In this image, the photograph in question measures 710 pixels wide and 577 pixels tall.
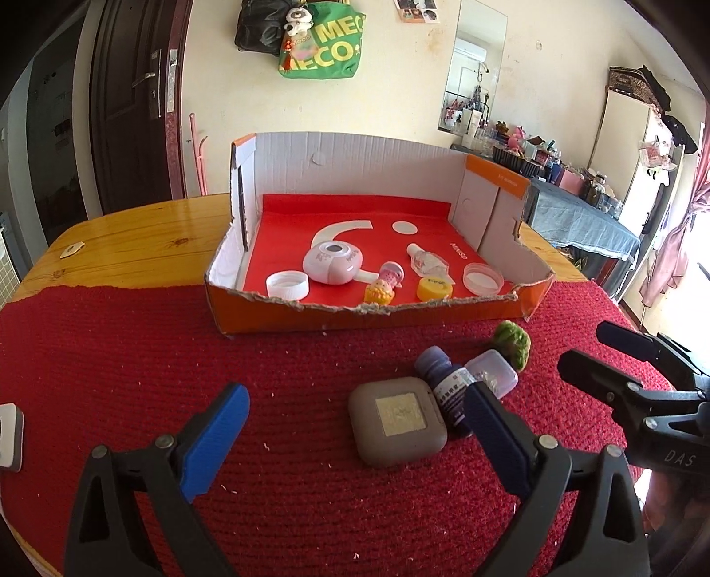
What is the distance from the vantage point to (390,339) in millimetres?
178

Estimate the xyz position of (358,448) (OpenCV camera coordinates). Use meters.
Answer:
(0.002, 0.065, 0.115)

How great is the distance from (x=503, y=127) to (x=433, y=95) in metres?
0.38

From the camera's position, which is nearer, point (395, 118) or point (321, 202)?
point (321, 202)

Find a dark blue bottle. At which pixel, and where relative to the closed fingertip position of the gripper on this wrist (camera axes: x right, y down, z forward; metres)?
(443, 377), offset (0.047, 0.002, 0.006)

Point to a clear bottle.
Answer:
(426, 264)

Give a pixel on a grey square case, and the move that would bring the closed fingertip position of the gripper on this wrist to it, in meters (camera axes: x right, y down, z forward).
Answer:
[396, 425], offset (0.020, 0.020, -0.014)

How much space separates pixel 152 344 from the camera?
0.482ft

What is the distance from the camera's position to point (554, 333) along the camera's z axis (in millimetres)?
202

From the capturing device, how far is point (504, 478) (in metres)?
0.06

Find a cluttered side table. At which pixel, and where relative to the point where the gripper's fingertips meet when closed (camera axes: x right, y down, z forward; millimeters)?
(577,217), offset (825, -370, 588)

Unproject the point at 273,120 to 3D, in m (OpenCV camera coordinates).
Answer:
(-0.335, -0.762, 0.881)

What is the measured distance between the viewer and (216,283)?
0.440 ft

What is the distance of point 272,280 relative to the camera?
0.619 ft

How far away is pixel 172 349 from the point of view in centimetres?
14.8

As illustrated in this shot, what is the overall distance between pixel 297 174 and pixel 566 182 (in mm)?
1441

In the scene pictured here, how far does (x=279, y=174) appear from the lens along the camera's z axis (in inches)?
10.51

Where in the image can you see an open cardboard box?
[368, 316]

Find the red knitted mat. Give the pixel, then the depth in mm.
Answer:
(132,355), 137 mm

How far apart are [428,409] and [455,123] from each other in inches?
53.85

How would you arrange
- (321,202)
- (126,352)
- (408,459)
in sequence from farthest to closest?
(321,202), (126,352), (408,459)

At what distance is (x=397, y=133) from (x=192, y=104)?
904mm
